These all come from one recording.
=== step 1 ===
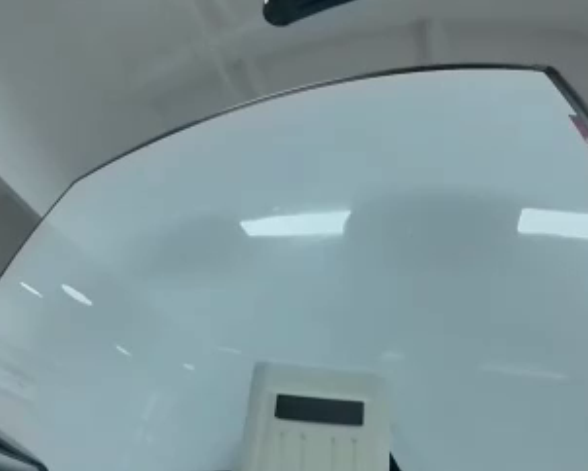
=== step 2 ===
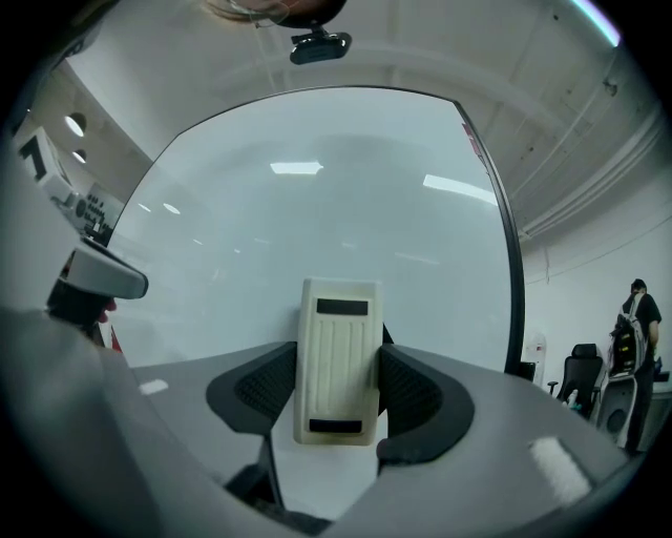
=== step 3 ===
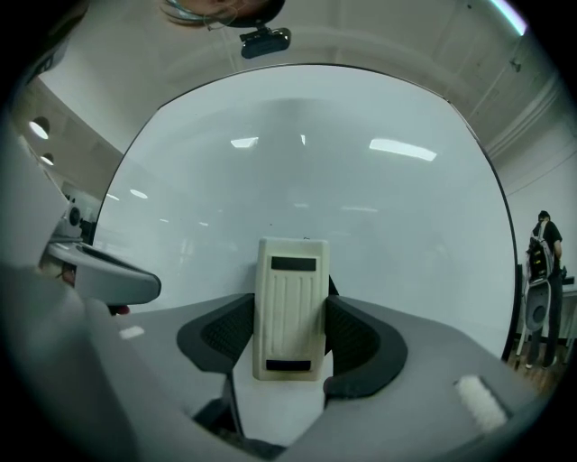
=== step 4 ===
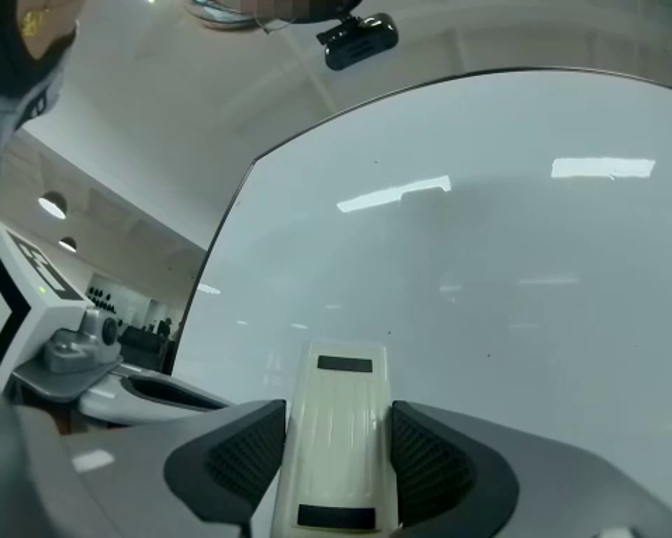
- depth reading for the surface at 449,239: 20 centimetres
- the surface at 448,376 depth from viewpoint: 14 centimetres
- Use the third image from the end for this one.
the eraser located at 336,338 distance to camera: 10 centimetres
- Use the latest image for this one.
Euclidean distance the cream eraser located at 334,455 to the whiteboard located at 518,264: 20 centimetres
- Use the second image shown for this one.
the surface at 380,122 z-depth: 24 centimetres
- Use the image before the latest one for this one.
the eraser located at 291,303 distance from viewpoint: 11 centimetres
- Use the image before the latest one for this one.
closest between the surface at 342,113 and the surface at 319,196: the surface at 319,196
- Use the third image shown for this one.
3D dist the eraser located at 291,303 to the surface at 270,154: 20 centimetres
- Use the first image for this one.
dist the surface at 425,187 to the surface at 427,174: 2 centimetres
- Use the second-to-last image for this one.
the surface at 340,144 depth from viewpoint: 19 centimetres
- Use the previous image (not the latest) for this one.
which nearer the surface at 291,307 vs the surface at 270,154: the surface at 291,307
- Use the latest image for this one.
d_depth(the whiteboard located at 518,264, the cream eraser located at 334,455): 8 centimetres
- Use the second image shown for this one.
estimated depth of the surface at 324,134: 23 centimetres
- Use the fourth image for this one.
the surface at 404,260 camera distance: 21 centimetres
